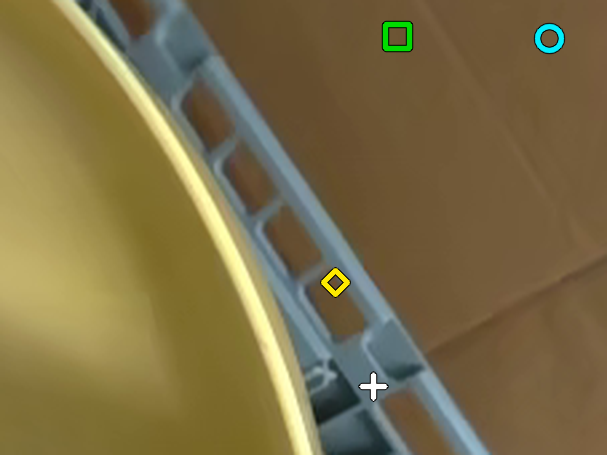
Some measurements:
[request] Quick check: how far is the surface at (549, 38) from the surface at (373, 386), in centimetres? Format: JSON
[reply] {"estimate_cm": 19.9}
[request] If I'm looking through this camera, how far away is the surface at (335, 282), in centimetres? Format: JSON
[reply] {"estimate_cm": 44.6}
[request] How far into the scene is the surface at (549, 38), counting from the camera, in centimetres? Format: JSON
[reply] {"estimate_cm": 44.1}
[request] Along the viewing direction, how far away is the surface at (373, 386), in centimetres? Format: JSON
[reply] {"estimate_cm": 44.6}
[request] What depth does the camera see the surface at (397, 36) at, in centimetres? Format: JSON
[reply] {"estimate_cm": 48.6}
